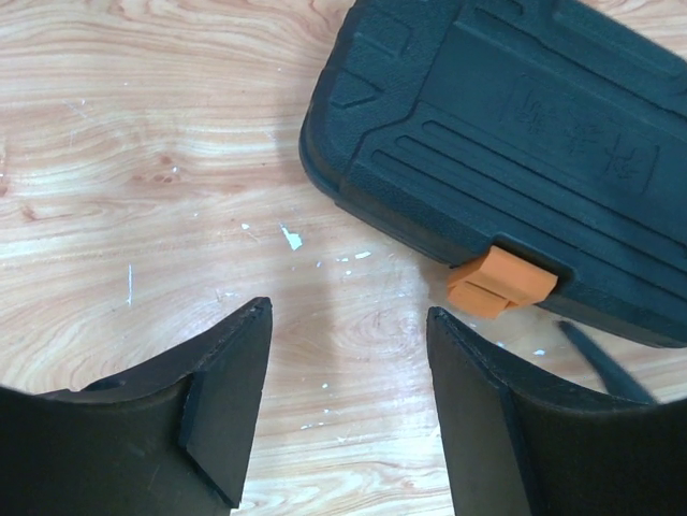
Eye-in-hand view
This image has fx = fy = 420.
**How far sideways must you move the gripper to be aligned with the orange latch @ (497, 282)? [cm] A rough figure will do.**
7 cm right, more or less.

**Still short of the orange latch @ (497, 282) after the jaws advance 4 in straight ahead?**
nope

